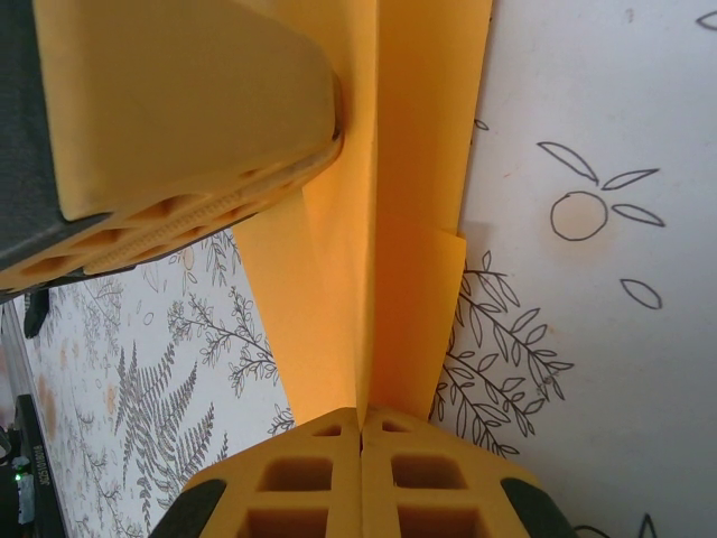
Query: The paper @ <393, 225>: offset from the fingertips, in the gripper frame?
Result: 6 mm to the right, 41 mm up, 13 mm forward.
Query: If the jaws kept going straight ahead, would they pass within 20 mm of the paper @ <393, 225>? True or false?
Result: False.
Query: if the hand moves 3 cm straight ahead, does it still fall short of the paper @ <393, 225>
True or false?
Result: False.
